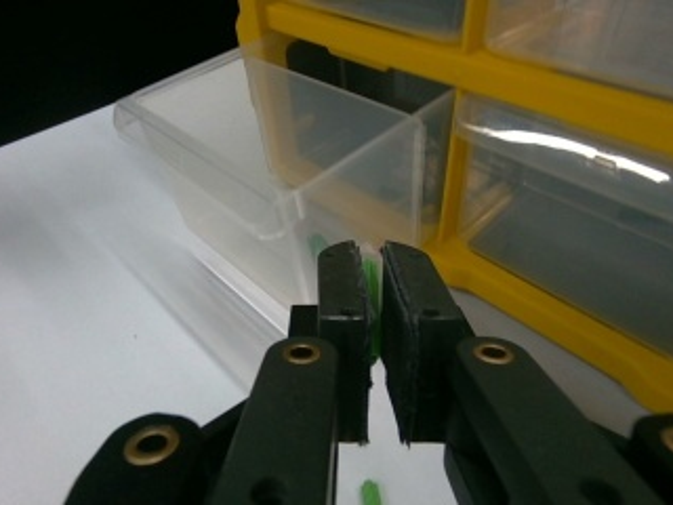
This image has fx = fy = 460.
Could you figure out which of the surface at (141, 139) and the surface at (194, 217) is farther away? the surface at (194, 217)
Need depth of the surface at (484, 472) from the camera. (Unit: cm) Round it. 6cm
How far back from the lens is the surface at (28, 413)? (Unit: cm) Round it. 21cm
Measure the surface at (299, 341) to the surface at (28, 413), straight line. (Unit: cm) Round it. 20cm
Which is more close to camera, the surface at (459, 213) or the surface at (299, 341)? the surface at (299, 341)
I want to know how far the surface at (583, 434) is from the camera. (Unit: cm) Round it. 5cm
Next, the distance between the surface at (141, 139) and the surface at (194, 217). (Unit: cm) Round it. 5cm
